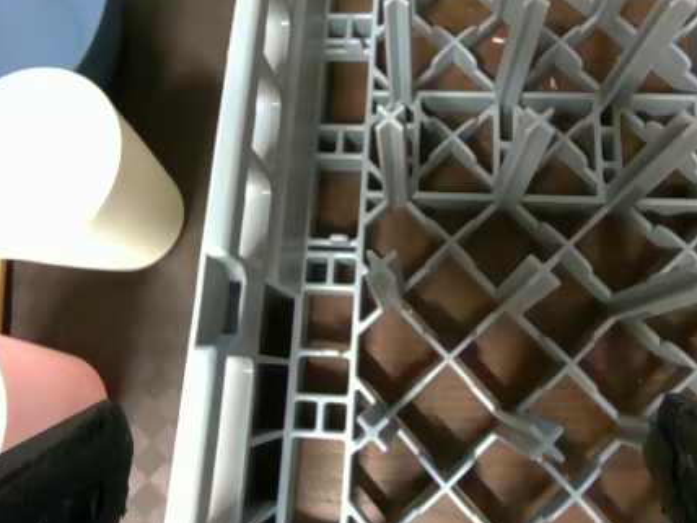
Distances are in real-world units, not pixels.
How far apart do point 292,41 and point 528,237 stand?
144mm

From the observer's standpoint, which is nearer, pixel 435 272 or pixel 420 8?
pixel 435 272

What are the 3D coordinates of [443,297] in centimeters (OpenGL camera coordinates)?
(4.7, -1.8, -26.0)

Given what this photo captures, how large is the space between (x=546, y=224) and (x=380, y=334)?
0.096 m

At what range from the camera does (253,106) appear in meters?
0.191

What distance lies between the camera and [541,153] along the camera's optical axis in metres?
0.194

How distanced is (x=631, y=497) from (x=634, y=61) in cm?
19.3

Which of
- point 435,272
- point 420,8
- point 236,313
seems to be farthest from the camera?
point 420,8

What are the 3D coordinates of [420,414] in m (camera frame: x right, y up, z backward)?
(0.035, -0.072, -0.250)

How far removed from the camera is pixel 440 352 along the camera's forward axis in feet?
0.783

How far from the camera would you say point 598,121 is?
0.254 meters

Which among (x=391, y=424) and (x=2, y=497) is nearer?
(x=2, y=497)

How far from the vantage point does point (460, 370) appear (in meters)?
0.241

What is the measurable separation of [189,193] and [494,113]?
6.48 inches

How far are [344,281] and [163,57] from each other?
17.1 cm

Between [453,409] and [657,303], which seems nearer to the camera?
[657,303]

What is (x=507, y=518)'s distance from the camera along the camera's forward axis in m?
0.236

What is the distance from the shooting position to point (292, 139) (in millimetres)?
234

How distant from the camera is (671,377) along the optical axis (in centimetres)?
23.5

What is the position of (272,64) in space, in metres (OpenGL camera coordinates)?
(-0.031, 0.082, -0.219)

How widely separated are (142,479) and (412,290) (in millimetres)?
157

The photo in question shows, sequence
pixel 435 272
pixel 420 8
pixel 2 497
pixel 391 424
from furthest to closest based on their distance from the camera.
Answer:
pixel 420 8, pixel 435 272, pixel 391 424, pixel 2 497

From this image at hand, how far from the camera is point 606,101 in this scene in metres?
0.252
